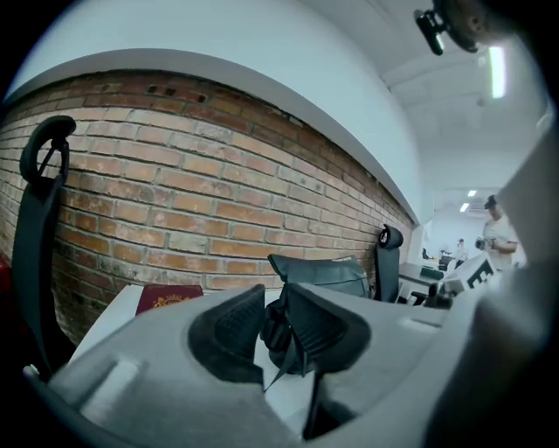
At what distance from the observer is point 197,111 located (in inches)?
12.00

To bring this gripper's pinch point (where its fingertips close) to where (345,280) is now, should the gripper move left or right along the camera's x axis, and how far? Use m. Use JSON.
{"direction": "right", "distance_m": 0.147}

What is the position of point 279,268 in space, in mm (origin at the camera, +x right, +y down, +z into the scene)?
(-1, 75, 208)

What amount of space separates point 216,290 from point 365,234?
0.889 meters

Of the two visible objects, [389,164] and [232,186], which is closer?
[232,186]

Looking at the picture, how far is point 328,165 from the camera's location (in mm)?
573

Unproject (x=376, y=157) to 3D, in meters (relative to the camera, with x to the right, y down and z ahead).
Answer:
(0.489, -0.331, 0.541)

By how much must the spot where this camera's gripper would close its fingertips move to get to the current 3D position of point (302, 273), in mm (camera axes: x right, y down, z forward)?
(33, 38, 116)

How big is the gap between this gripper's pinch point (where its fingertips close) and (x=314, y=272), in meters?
0.156

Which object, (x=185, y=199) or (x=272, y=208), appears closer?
(x=185, y=199)

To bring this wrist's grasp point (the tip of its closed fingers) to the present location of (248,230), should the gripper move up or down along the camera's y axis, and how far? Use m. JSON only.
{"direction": "up", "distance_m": 0.026}

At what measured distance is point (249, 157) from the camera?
1.323ft

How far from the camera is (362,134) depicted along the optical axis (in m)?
0.474

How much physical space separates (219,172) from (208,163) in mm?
45

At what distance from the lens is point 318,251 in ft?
1.902

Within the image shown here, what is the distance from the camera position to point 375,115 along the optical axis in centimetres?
50.5

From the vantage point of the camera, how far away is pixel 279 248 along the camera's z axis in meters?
0.482

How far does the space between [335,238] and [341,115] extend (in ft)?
1.810

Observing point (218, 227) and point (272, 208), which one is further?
point (272, 208)

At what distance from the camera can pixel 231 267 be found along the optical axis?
0.402m

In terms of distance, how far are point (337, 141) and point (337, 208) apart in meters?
0.317

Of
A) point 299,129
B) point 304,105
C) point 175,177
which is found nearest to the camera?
point 175,177

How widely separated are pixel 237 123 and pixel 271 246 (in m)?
0.440

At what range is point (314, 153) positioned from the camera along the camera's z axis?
525mm

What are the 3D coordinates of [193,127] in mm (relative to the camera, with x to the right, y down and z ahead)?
(-263, -291, 309)

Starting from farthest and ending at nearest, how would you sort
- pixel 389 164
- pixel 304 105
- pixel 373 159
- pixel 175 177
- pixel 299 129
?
pixel 389 164, pixel 373 159, pixel 299 129, pixel 304 105, pixel 175 177

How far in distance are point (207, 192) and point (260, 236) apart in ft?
0.722
